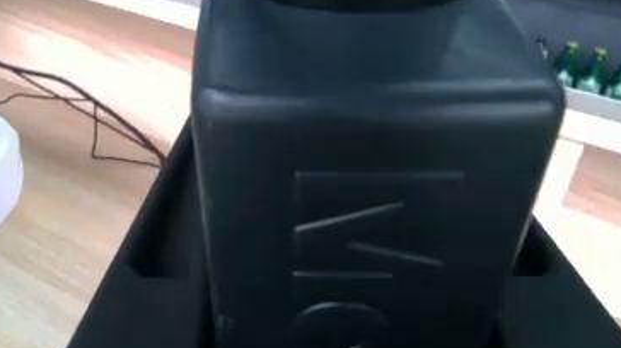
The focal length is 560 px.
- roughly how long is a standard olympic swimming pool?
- 50 metres
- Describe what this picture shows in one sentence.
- A close-up of a black boxy part with raised or engraved markings fills the middle of the view, over a light wood surface with dark cables on the left and green bottles at the top right.
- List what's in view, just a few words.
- black boxy object, wooden surface, thin cables, green bottles, part of a white object
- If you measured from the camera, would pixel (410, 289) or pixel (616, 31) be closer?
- pixel (410, 289)
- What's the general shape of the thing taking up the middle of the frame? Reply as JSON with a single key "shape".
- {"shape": "boxy with rounded edges"}
